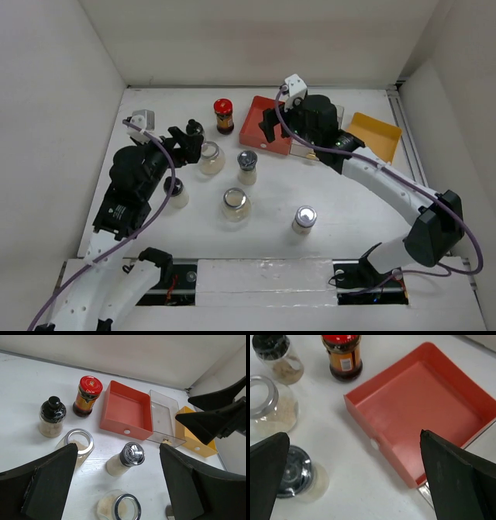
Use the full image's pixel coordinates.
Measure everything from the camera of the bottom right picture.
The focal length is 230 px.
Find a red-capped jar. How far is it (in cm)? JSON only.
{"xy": [341, 344], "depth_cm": 34.7}
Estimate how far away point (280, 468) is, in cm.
13.6
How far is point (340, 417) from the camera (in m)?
0.434
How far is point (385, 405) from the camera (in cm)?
43.8
